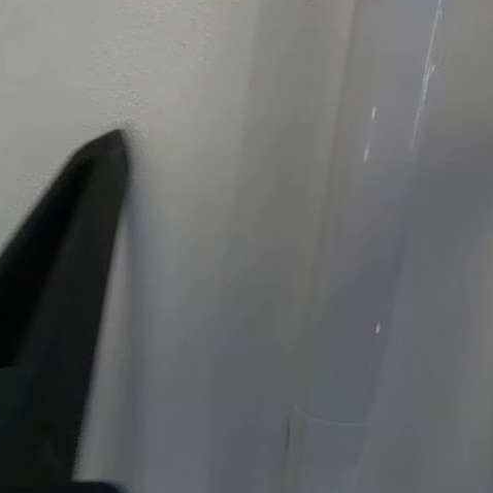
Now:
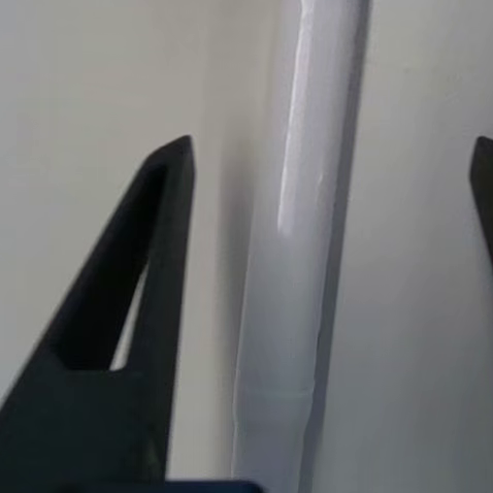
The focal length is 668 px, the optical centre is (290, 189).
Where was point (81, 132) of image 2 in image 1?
out of view
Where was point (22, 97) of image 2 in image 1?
out of view
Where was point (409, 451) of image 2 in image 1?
out of view
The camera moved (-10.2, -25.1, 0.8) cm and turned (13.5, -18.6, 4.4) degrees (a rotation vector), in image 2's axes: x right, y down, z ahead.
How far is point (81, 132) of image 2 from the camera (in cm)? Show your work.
Match in image 1: out of view, so can't triangulate
Depth ≈ 16.9 cm
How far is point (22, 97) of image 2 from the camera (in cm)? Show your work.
Match in image 1: out of view, so can't triangulate
Depth ≈ 17.4 cm
